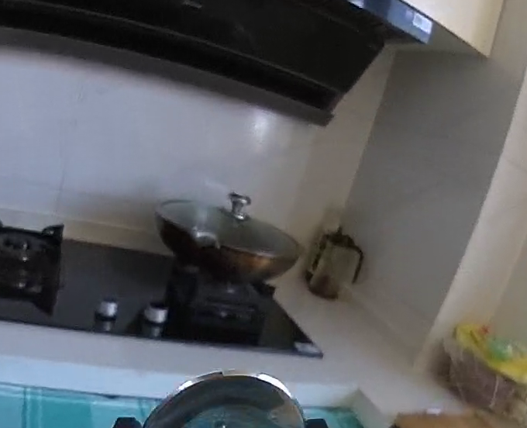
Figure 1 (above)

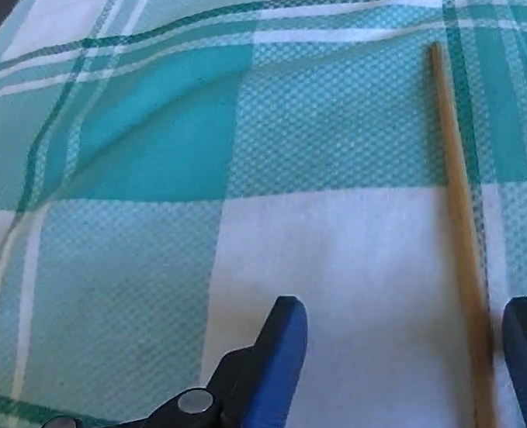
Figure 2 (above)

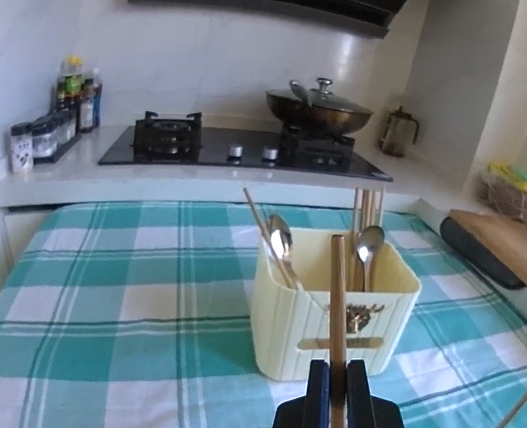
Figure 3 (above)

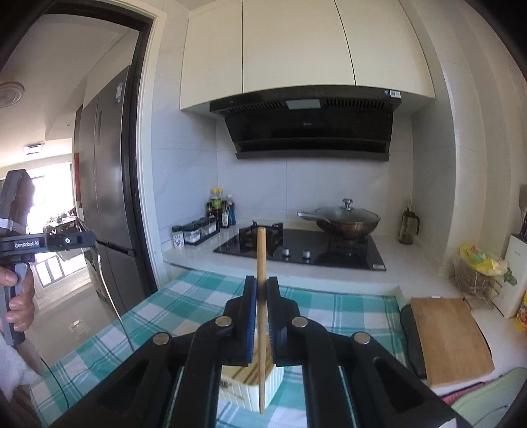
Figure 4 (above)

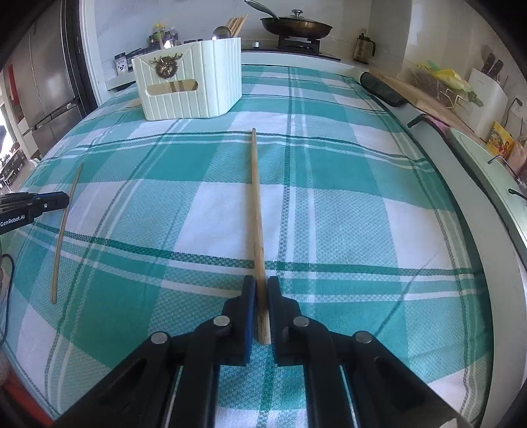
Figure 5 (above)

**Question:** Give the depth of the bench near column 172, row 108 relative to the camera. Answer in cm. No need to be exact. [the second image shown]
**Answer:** 19

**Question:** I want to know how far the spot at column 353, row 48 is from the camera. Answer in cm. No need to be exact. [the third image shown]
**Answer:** 122

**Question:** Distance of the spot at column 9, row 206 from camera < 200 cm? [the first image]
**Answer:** yes

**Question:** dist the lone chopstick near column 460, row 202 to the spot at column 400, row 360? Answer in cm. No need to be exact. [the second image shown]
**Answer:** 5

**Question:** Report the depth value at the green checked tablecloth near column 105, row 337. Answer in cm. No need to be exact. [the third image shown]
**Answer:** 38

